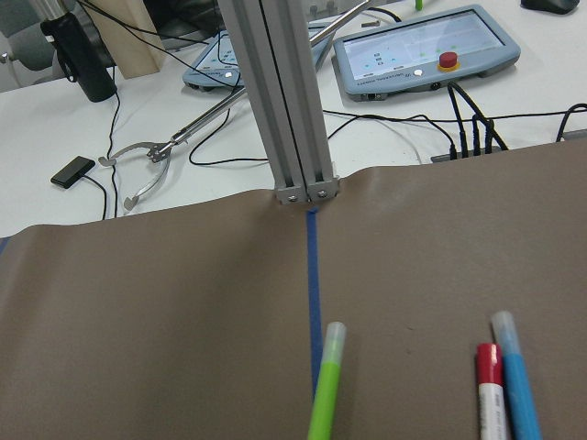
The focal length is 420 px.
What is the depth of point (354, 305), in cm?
37.5
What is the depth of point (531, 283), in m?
0.354
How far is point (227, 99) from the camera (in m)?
0.780
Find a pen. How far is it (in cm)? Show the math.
Pixel: (525, 421)
Endpoints: (505, 379), (526, 374)
Size in pixels = √((526 - 505)² + (379 - 374)²) = 22 px
Actual size ≈ 1.5 cm
Distance from the camera = focal length × actual size / size in pixels = 420 × 1.5 / 22 = 28.6 cm
